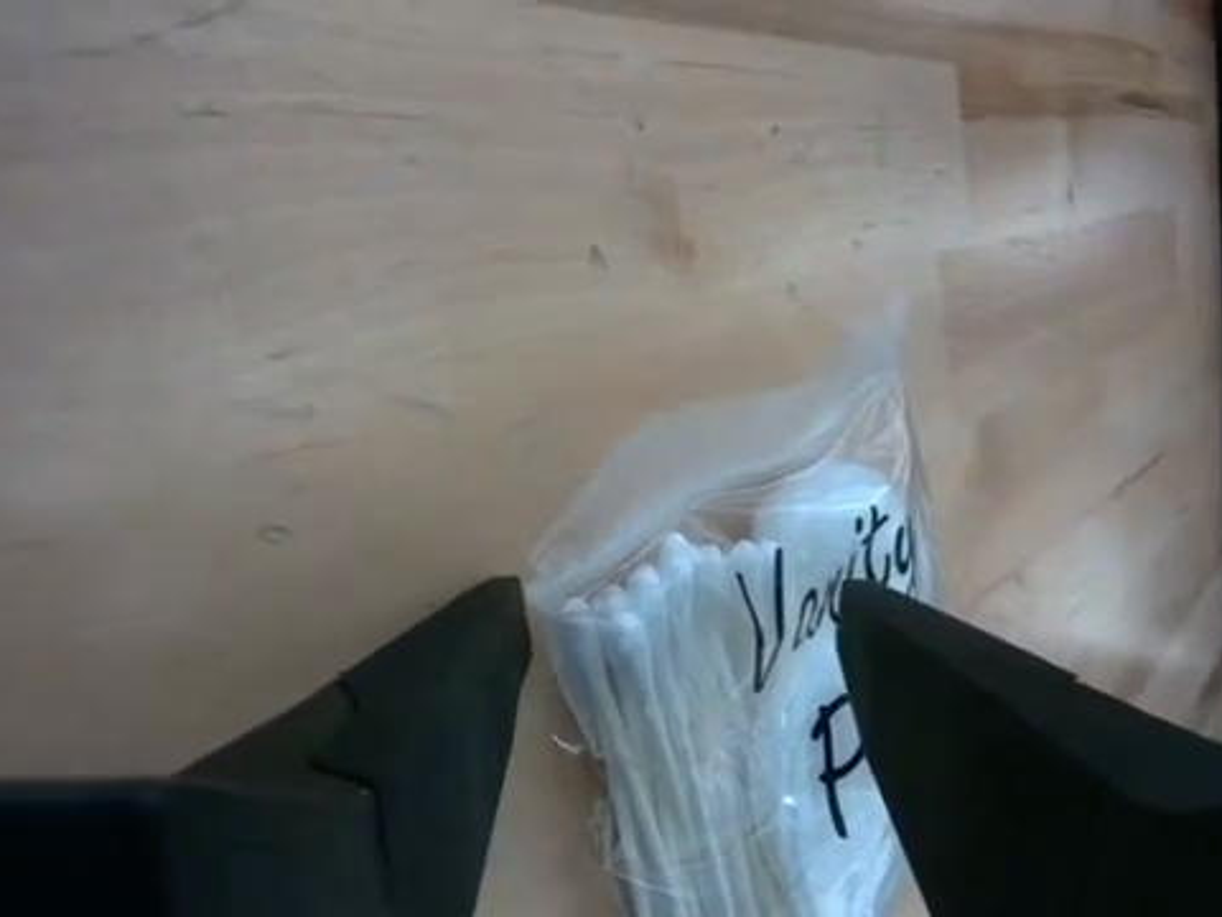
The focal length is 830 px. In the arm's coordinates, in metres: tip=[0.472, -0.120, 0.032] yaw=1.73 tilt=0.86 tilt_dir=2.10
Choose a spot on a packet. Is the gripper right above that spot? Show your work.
Packet: pixel (739, 689)
Spot straight below the gripper: (650, 603)
Offset right in the image ≈ 0.018 m
Offset up in the image ≈ -0.016 m
Image right, in the arm's axes = (cos(yaw), sin(yaw)) = (cos(1.73), sin(1.73)) = (-0.159, 0.987)
Image up, in the arm's axes = (-sin(yaw), cos(yaw)) = (-0.987, -0.159)
Move = offset right · image right + offset up · image up = 0.018 · (-0.159, 0.987) + (-0.016) · (-0.987, -0.159) = (0.013, 0.020) m
New position = tip + move = (0.472, -0.120) + (0.013, 0.020) = (0.485, -0.100) m
Length of the move = √(0.013² + 0.020²) = 0.024 m
Lined up (within 0.02 m)? 0.024 ≥ 0.02, so no
